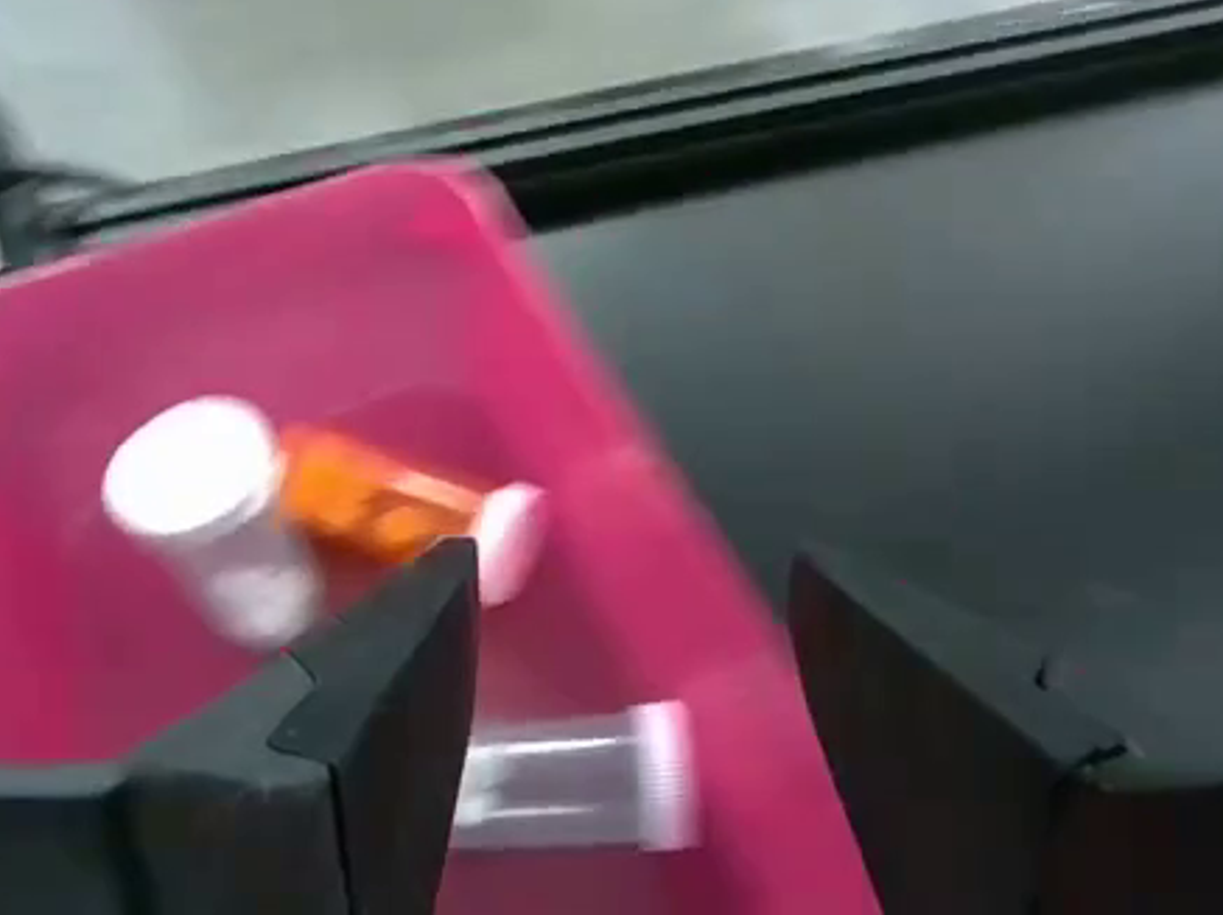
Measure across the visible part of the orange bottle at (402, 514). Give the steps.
Physical span ≈ 2.3 cm
Endpoints: (389, 563), (416, 468)
Apparent span = √((416 - 389)² + (563 - 468)²) = 99 px
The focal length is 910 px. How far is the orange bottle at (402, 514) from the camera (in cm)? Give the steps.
Distance = focal length · physical span / apparent span = 910 · 2.3 / 99 = 21.1 cm
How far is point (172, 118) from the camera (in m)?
1.616
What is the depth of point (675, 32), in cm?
172.6
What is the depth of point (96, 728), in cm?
19.3
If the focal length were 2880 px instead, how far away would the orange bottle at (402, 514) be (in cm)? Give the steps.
Distance = focal length · physical span / apparent span = 2880 · 2.3 / 99 = 66.9 cm
